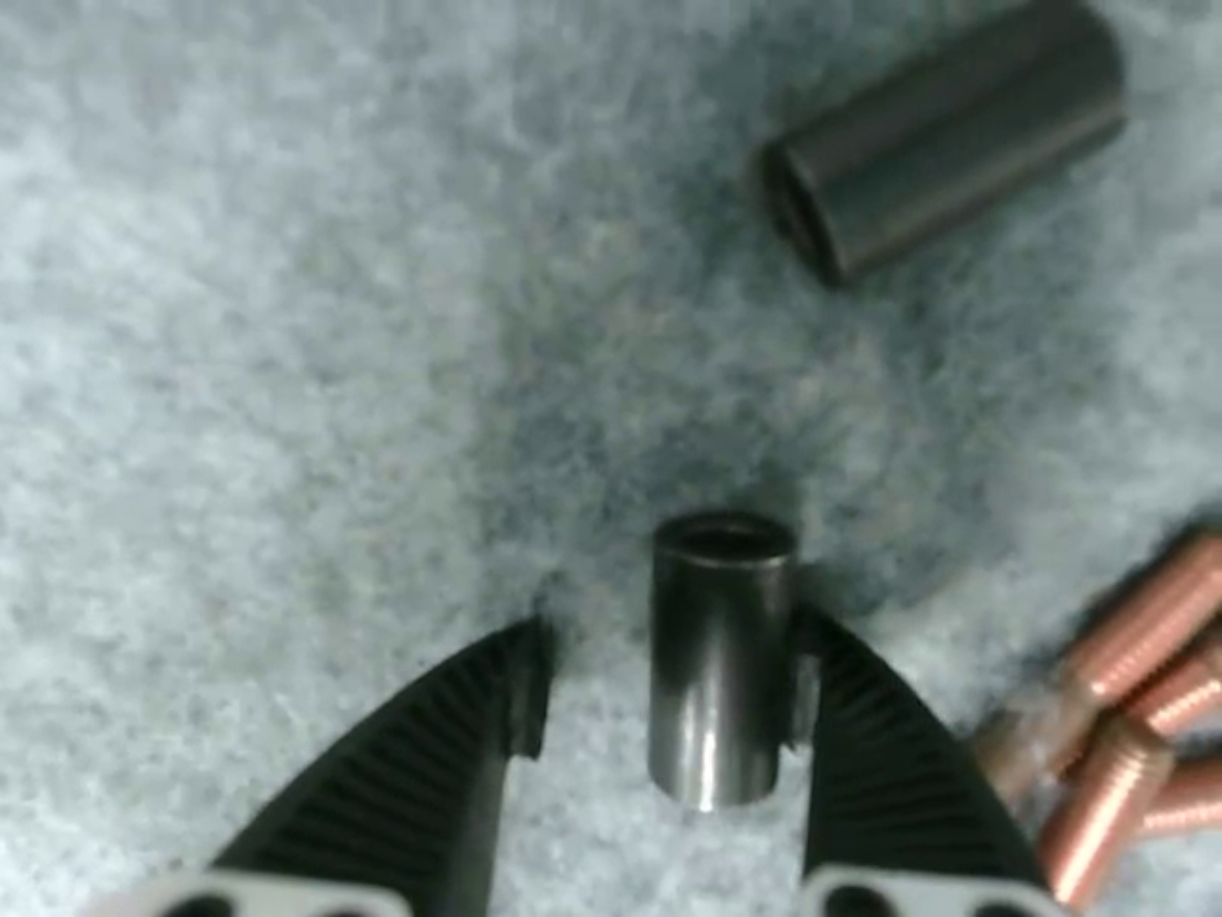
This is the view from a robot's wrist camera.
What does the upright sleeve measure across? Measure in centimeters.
1.8 cm
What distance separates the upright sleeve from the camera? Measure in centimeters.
10.7 cm
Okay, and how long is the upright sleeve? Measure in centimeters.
3.8 cm
